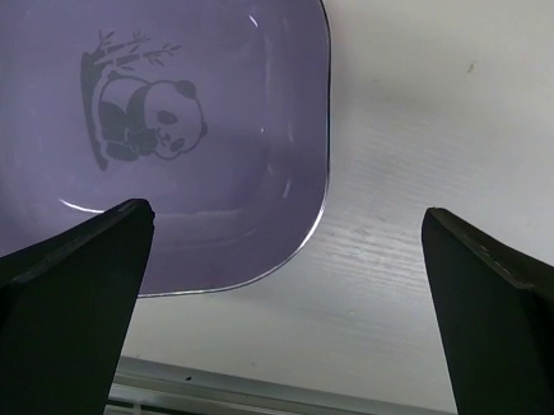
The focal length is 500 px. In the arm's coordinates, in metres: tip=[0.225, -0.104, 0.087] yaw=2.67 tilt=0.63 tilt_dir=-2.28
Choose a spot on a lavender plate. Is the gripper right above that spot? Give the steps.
Lavender plate: pixel (105, 52)
Spot straight below the gripper: (262, 152)
Offset right in the picture ≈ -0.063 m
Offset up in the picture ≈ 0.043 m
Picture right, in the arm's axes = (cos(yaw), sin(yaw)) = (cos(2.67), sin(2.67)) = (-0.891, 0.454)
Picture up, in the arm's axes = (-sin(yaw), cos(yaw)) = (-0.454, -0.891)
Move = offset right × picture right + offset up × picture up = -0.063 × (-0.891, 0.454) + 0.043 × (-0.454, -0.891) = (0.037, -0.067) m
Goal = tip + move = (0.225, -0.104) + (0.037, -0.067) = (0.262, -0.171) m
Distance to move = √(0.037² + (-0.067)²) = 0.077 m
Lined up (within 0.02 m)? 0.077 ≥ 0.02, so no
